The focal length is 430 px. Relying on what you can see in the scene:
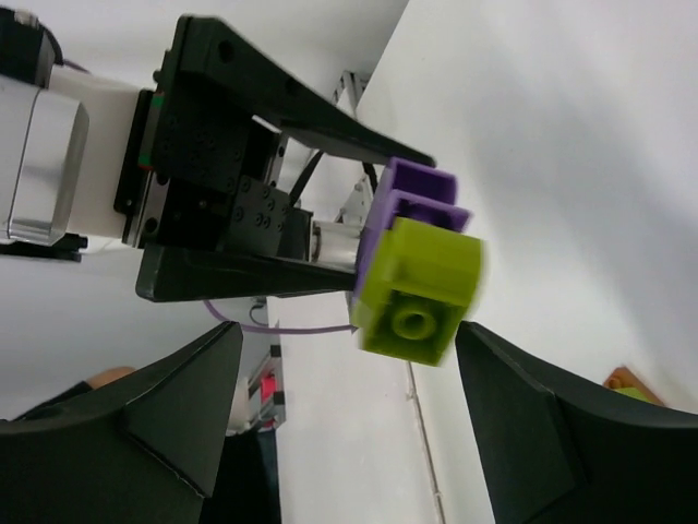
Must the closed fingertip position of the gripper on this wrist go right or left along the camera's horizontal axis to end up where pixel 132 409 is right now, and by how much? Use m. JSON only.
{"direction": "left", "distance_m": 0.037}

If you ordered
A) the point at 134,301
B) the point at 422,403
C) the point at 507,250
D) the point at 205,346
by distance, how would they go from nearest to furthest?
the point at 205,346
the point at 507,250
the point at 422,403
the point at 134,301

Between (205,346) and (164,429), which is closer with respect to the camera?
(164,429)

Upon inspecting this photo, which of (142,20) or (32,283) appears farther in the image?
(32,283)

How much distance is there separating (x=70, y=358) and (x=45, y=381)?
267mm

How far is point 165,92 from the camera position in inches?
6.29

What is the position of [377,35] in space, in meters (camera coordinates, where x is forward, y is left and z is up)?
(0.706, -0.035, 0.384)

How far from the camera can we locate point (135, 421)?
2.97 inches

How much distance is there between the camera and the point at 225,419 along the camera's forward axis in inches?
5.10

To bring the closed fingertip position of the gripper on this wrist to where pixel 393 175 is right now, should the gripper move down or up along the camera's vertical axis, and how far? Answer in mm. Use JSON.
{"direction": "up", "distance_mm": 63}

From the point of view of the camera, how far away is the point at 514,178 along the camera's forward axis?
0.370 meters

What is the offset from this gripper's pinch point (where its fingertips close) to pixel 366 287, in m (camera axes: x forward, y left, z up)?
(0.008, -0.006, 0.014)

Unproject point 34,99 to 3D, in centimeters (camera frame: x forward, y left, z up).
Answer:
(11.1, 8.5, 4.4)

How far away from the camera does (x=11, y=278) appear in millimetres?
1170

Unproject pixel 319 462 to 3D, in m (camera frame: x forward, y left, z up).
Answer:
(0.735, 0.065, -0.335)

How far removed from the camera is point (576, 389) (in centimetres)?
8.5

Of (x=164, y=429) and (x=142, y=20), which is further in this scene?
(x=142, y=20)

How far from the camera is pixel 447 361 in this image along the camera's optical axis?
0.437 metres

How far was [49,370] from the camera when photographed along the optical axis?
1.674 m

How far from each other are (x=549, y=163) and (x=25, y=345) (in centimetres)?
176.5

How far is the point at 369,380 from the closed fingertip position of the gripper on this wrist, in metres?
0.454

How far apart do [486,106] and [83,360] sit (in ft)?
5.901

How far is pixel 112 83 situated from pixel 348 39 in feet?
2.089

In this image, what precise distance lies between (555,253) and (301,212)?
1.083 feet

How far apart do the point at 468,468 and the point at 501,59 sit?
381 mm

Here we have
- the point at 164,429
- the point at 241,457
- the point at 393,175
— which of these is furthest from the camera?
the point at 241,457

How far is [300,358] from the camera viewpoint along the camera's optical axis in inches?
34.05
